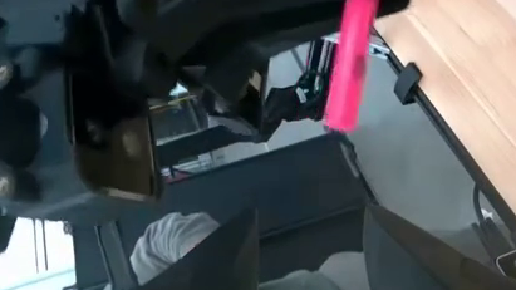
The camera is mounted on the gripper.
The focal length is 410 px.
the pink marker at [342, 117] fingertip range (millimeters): 30
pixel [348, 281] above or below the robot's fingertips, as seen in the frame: below
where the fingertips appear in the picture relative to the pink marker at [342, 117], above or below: below
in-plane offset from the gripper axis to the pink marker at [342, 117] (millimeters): right: 8, up: 25
